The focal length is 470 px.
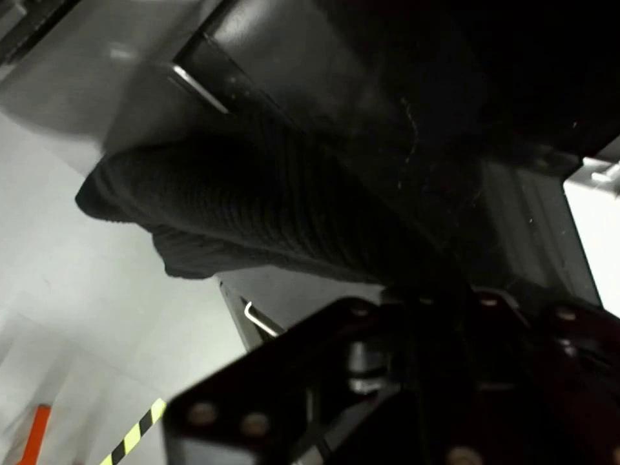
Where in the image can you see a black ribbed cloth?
(244,200)

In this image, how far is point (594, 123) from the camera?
0.49 m

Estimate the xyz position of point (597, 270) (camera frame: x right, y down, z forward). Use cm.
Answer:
(32.4, 4.3, 51.0)

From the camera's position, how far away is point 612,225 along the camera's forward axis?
445mm

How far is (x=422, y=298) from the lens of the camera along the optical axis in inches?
4.95

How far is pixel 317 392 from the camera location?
0.342ft

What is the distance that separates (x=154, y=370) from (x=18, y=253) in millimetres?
590

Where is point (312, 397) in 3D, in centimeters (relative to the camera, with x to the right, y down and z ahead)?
(0.1, 3.6, 10.3)

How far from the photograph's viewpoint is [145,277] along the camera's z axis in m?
1.62

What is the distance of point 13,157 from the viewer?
1.39m

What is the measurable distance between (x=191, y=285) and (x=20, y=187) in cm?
58.1

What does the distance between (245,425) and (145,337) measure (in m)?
1.73

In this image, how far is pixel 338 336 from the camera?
109 mm

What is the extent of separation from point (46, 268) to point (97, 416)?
0.57 meters

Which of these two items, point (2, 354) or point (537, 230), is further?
point (2, 354)

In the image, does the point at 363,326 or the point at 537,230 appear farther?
the point at 537,230

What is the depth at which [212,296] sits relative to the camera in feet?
5.68

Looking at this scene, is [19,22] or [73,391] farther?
[73,391]
